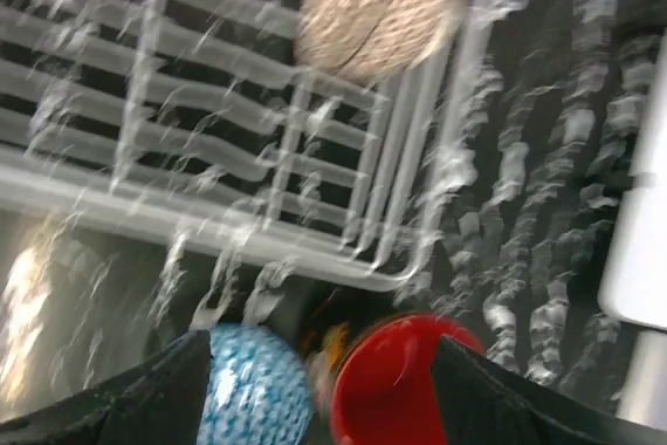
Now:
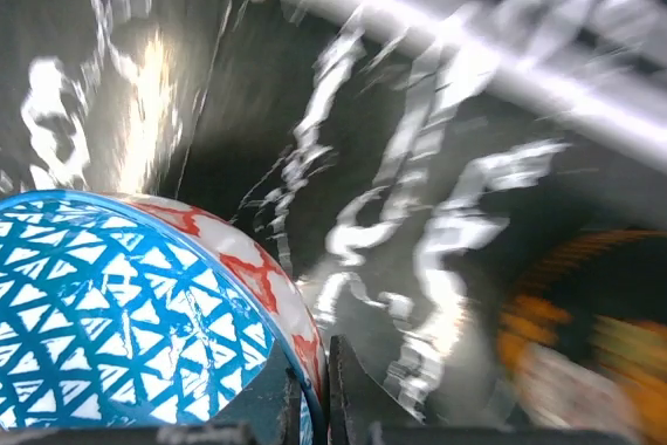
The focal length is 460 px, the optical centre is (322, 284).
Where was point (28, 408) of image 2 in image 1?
out of view
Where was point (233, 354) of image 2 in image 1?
hidden
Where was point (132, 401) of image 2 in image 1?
out of view
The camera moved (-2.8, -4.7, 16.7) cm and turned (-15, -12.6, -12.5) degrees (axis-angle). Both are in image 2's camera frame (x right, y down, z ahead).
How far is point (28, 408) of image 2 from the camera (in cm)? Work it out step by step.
Same point in image 1: out of view, so can't triangulate
Depth by eye ≈ 15.1 cm
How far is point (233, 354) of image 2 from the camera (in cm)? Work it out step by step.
Same point in image 1: hidden, so can't triangulate
Depth by eye ≈ 16.3 cm
